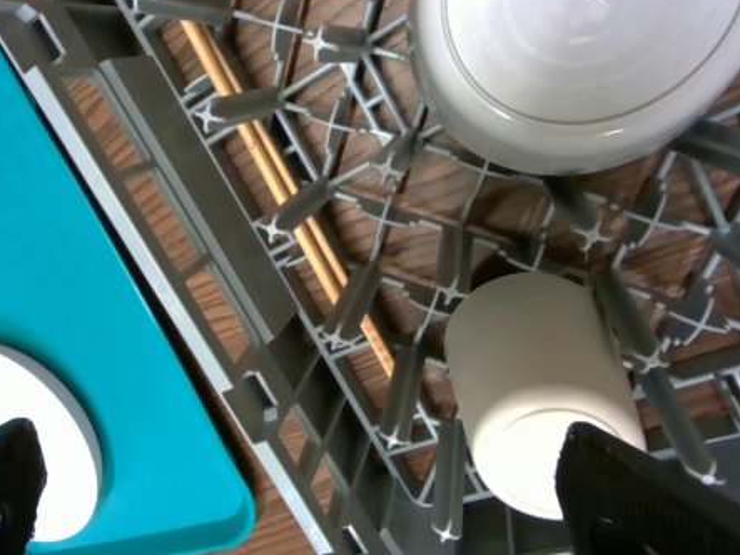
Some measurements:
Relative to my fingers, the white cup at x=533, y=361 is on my right.
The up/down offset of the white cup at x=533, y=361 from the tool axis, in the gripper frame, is 4.4cm down.
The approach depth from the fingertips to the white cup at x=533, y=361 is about 8.7cm.
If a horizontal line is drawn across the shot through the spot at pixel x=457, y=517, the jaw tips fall above it.
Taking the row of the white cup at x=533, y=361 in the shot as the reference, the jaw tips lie below it.
